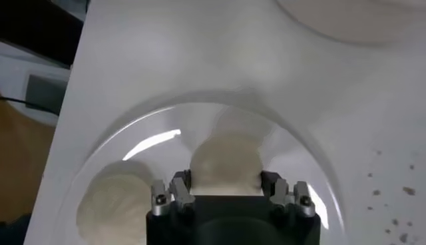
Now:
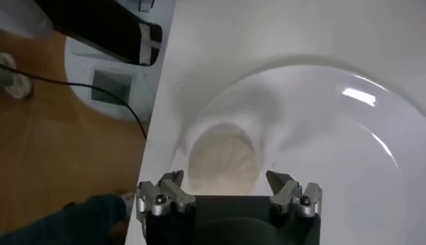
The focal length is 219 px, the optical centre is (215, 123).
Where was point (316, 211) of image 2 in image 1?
on the gripper
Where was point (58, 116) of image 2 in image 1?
out of view
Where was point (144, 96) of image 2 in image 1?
hidden
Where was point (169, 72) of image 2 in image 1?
[72, 99]
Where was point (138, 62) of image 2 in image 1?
hidden
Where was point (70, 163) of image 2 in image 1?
[1, 176]
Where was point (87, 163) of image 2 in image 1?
[24, 176]
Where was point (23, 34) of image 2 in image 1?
out of view
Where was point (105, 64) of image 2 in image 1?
[42, 69]
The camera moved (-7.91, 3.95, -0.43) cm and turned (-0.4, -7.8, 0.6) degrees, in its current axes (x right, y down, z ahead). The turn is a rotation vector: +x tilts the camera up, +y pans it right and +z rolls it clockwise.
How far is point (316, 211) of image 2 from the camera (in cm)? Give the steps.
Same point in image 1: it moves with the camera, so can't triangulate
Estimated depth ≈ 15.2 cm
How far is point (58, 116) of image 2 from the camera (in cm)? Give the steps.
Same point in image 1: out of view, so can't triangulate
Estimated depth ≈ 116.5 cm
